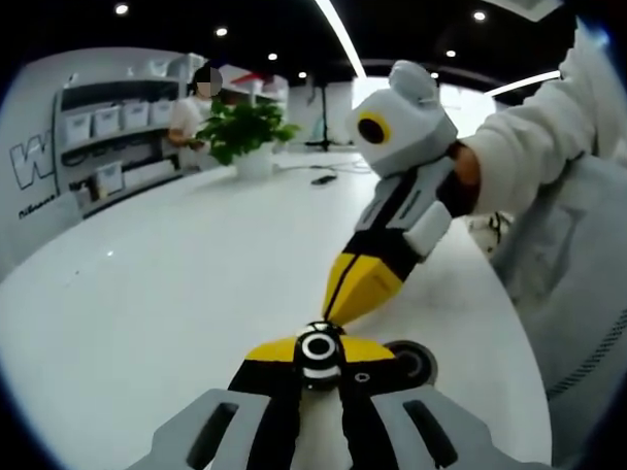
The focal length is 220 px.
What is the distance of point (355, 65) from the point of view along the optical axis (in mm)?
3359

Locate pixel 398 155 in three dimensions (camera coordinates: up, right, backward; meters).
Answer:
(0.061, 0.065, -0.151)

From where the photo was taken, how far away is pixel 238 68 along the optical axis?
2.895m

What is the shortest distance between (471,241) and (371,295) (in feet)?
0.809

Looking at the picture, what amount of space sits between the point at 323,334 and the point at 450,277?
0.165 metres

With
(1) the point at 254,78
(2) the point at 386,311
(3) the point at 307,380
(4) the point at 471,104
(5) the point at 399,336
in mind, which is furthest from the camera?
(4) the point at 471,104

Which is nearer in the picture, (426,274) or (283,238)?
(426,274)

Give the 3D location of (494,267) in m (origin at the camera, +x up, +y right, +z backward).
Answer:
(-0.043, 0.243, -0.218)

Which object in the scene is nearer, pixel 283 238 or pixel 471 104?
pixel 283 238

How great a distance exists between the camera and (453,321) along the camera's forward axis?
0.147m

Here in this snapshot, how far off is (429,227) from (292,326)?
0.399 feet

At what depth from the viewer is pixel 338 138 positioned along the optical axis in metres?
4.451

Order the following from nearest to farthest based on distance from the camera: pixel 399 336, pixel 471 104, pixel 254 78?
1. pixel 399 336
2. pixel 254 78
3. pixel 471 104

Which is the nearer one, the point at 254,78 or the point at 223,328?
the point at 223,328

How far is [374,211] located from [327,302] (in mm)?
78

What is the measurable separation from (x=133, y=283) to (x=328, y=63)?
5.181 m

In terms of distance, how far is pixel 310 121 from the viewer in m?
4.309

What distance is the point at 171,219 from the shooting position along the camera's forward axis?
408 mm

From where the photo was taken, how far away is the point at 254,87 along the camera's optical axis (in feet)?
9.287

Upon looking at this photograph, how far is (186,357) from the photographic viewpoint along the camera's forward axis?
0.406ft

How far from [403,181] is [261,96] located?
386.3 cm

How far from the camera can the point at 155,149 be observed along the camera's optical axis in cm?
206.7

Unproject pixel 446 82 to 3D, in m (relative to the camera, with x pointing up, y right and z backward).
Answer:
(3.472, 2.989, -3.398)
